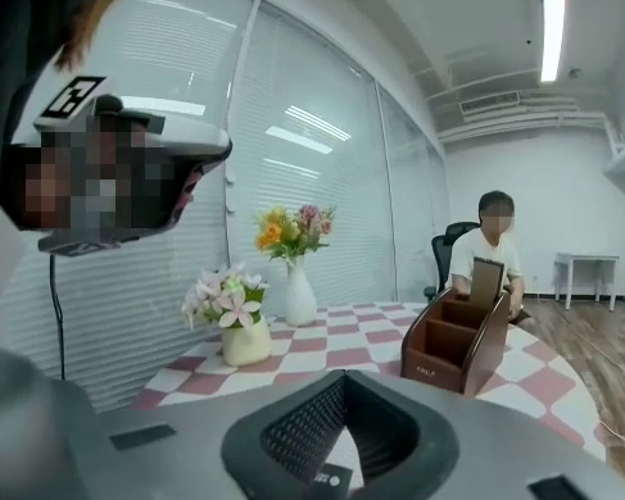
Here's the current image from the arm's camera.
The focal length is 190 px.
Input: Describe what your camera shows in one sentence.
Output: A round table with a pink and white checkered top holds two vases of flowers and a brown compartmented organizer, with a person in a white shirt seated behind it in a room with blinds behind glass panels.
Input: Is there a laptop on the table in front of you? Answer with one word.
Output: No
Input: How far away does the organizer at x=458, y=337 sit from the point where this was shot? (in m)
Output: 0.190 metres
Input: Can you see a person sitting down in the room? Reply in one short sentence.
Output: Yes, a person is sitting on the far side of the table.
